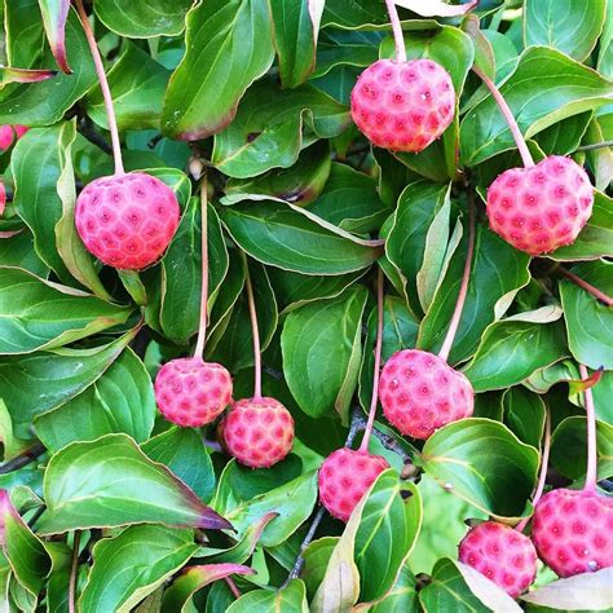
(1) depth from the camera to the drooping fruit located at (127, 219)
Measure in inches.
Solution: Looks like 13.6 inches.
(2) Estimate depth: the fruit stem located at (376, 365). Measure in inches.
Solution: Roughly 14.7 inches from the viewpoint.
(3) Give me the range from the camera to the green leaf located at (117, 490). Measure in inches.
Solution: It's 14.0 inches away.
